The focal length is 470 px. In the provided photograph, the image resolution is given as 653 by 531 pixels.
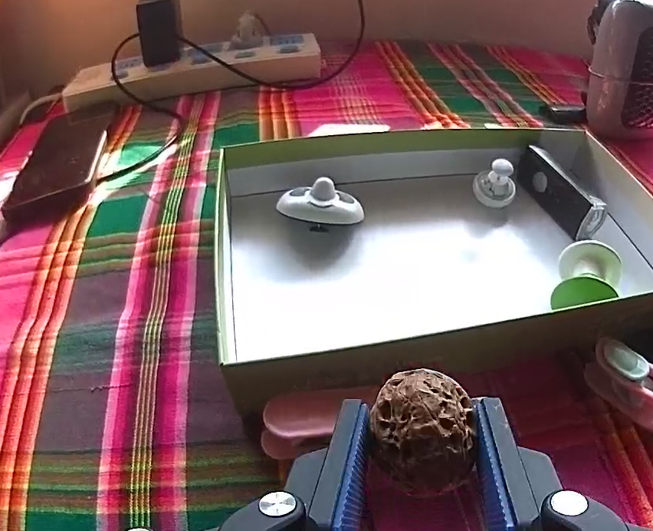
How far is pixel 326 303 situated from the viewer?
219 mm

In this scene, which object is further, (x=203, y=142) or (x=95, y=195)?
(x=203, y=142)

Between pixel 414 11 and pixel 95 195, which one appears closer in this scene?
pixel 95 195

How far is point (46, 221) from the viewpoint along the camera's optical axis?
10.86 inches

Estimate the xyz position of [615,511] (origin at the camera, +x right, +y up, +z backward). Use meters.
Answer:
(0.107, -0.095, -0.138)

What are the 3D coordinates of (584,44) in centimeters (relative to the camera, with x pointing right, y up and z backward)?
(33.5, 31.1, -52.5)

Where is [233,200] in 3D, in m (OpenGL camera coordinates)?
(-0.056, 0.038, -0.277)

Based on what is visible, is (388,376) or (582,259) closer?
(388,376)

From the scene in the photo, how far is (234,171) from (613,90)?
302 mm

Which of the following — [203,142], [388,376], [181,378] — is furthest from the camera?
[203,142]

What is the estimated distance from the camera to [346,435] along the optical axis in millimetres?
100

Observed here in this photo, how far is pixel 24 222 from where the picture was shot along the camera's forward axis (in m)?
0.277

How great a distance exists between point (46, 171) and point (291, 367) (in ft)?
0.872

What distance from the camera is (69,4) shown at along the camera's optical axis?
434 millimetres

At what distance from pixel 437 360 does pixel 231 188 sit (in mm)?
164

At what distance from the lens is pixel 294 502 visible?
7.7 cm

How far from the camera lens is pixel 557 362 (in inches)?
7.51

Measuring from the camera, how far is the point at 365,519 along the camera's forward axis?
14.8 centimetres

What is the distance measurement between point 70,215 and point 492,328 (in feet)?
0.870

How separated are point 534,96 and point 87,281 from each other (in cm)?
41.9

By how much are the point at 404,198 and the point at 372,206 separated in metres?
0.021

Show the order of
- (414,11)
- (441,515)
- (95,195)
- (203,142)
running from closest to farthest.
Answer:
(441,515)
(95,195)
(203,142)
(414,11)

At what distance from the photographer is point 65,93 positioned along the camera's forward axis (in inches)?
15.23
